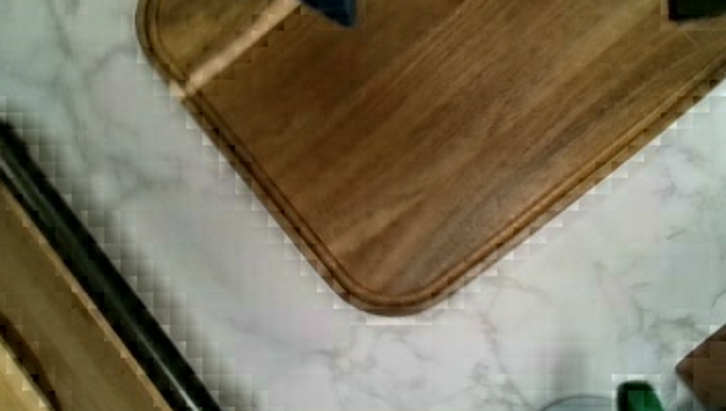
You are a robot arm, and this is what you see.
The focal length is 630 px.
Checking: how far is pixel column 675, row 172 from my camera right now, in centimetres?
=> About 42.1 centimetres.
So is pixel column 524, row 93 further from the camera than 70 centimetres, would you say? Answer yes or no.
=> No.
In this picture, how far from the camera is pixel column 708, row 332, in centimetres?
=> About 41.7 centimetres.
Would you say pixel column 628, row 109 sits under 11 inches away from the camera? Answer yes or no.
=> No.
